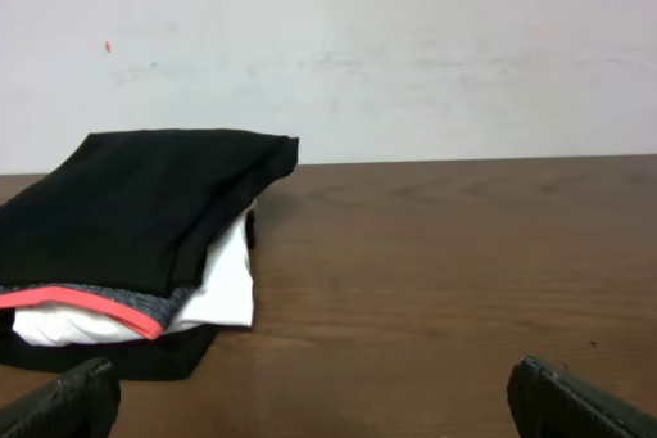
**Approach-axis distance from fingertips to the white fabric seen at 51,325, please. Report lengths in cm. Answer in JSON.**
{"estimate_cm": 15.7}

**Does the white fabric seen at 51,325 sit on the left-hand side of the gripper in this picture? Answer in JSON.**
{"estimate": true}

